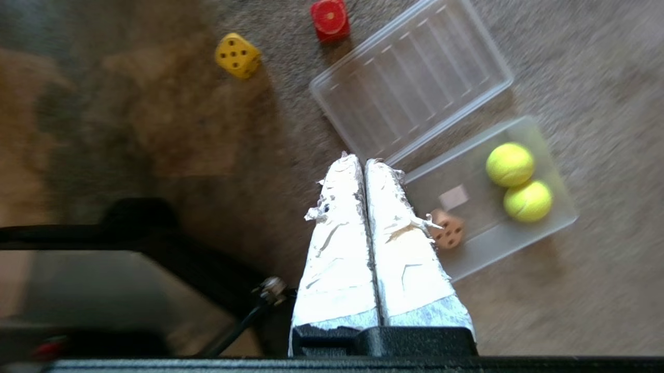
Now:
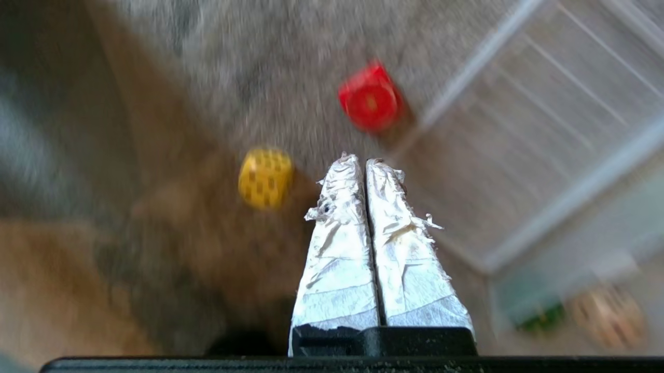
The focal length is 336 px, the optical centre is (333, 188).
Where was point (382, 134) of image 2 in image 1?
[329, 54]
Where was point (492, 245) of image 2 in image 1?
[382, 157]
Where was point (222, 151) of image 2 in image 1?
[208, 32]
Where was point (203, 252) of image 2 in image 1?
[155, 115]
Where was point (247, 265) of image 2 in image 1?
[191, 136]
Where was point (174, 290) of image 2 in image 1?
[110, 148]
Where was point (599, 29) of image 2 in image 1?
[465, 25]
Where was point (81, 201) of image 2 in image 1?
[57, 39]
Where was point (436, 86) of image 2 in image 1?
[371, 31]
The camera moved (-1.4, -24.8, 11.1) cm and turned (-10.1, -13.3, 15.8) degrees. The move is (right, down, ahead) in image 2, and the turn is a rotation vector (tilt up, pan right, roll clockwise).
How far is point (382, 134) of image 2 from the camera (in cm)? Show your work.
In image 1: (329, 54)
Lens distortion: small
With the camera's turn undone = (329, 54) rotated by (10.1, 13.3, -15.8) degrees = (361, -27)
Parallax in y = -27 − 134 = -161 px
Pixels from centre = -27 − 188 = -215 px
Depth = (focal length × move down − pixels from centre × move ahead) ÷ parallax = (336 × (-24.8) − (-215) × 11.1) ÷ (-161) = (-8332.8 − (-2386.5)) ÷ (-161) = -5946.3 ÷ (-161) = 36.9 cm
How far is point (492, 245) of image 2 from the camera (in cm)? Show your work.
In image 1: (382, 157)
Lens distortion: small
With the camera's turn undone = (382, 157) rotated by (10.1, 13.3, -15.8) degrees = (448, 67)
Parallax in y = 67 − 245 = -178 px
Pixels from centre = 67 − 188 = -121 px
Depth = (focal length × move down − pixels from centre × move ahead) ÷ parallax = (336 × (-24.8) − (-121) × 11.1) ÷ (-178) = (-8332.8 − (-1343.1)) ÷ (-178) = -6989.7 ÷ (-178) = 39.3 cm
